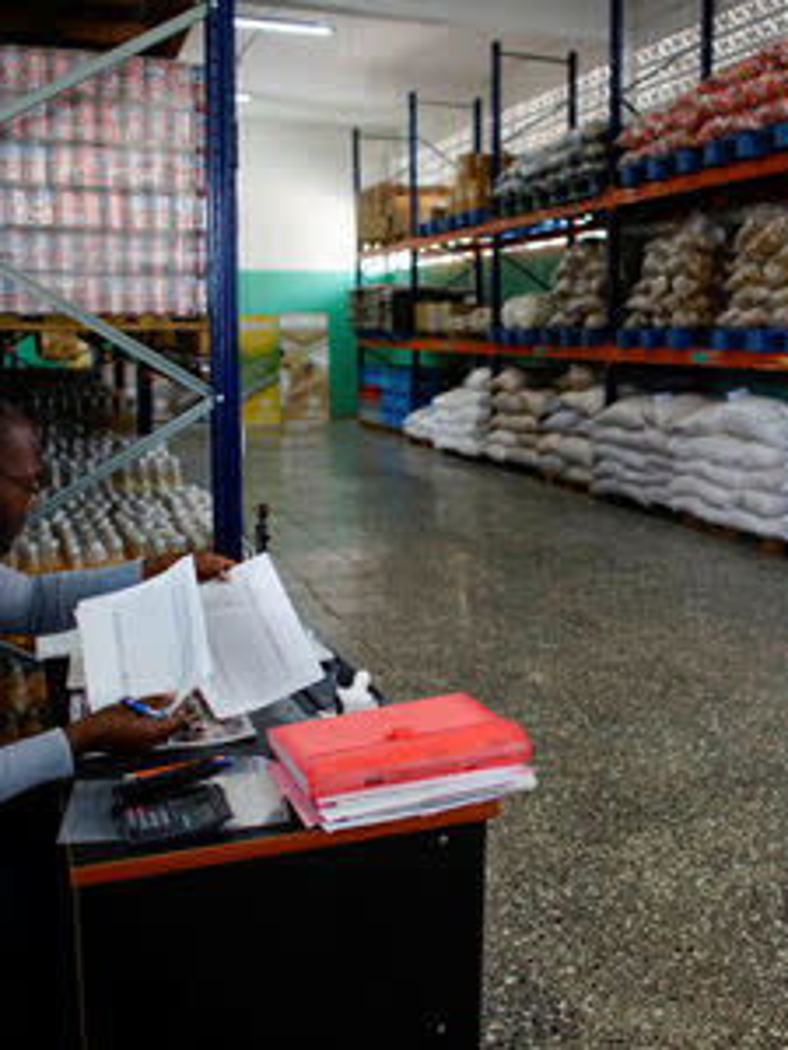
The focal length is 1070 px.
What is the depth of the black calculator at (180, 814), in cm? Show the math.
Endpoints: (116, 834), (230, 803)
Actual size ~ 17.4 cm
Size in pixels = sqrt((230 - 116)**2 + (834 - 803)**2) = 118 px
Distance = focal length * actual size / size in pixels = 1070 * 17.4 / 118 = 157.8 cm
